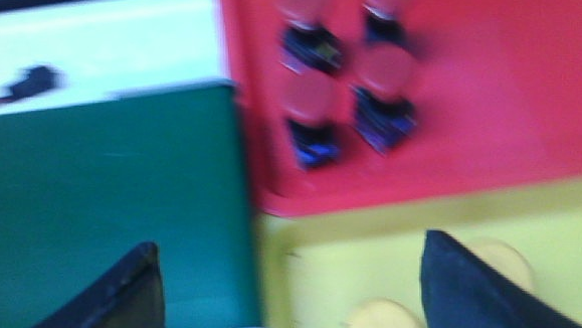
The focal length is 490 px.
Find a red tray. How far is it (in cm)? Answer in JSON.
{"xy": [508, 19], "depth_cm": 41.9}
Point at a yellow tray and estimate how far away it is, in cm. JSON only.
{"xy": [325, 262], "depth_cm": 33.6}
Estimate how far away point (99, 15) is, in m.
0.451
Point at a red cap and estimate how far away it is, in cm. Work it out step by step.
Pixel: (307, 100)
Edges: (307, 70), (307, 126)
Size in pixels = 126 − 70 = 56 px
Physical size ≈ 3.7 cm
Distance from the camera = focal length × physical size / size in pixels = 490 × 3.7 / 56 = 32.4 cm
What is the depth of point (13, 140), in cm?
31.3
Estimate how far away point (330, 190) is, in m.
0.358
